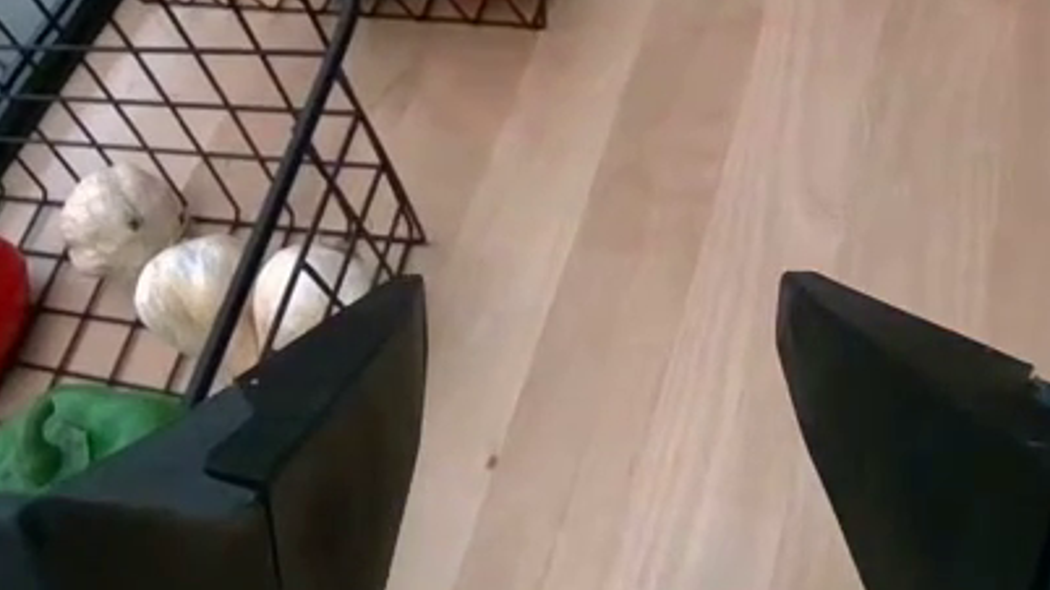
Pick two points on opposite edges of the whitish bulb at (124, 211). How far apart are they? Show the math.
Physical size ≈ 4.7 cm
Endpoints: (69, 256), (163, 182)
Apparent size = sqrt((163 - 69)^2 + (256 - 182)^2) = 120 px
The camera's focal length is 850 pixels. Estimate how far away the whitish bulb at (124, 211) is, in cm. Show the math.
Depth = focal length * physical size / apparent size = 850 * 4.7 / 120 = 33.3 cm
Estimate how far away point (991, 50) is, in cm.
31.6
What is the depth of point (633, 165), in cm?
33.1
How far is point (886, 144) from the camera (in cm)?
30.8
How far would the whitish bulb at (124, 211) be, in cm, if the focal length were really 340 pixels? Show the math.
Depth = focal length * physical size / apparent size = 340 * 4.7 / 120 = 13.3 cm
